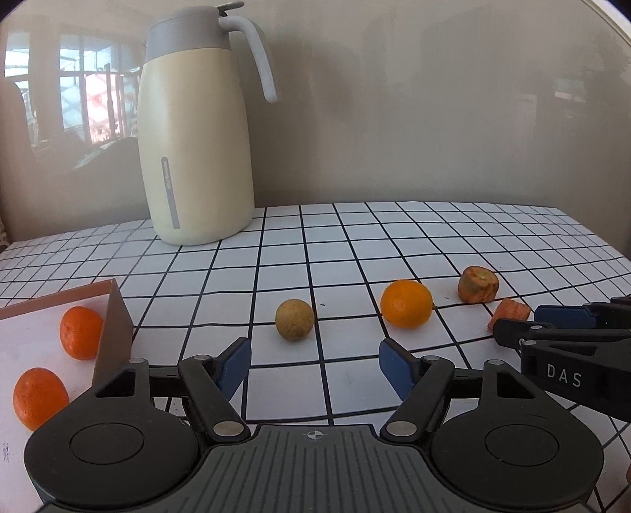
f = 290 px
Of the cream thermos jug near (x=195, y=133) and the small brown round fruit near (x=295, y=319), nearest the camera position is the small brown round fruit.
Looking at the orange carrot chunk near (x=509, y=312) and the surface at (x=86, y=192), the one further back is the surface at (x=86, y=192).
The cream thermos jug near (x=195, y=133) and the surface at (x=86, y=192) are 12.1 in apart.
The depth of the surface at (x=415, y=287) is 7.5 in.
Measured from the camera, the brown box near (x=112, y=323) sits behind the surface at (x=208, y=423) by 3.6 in.
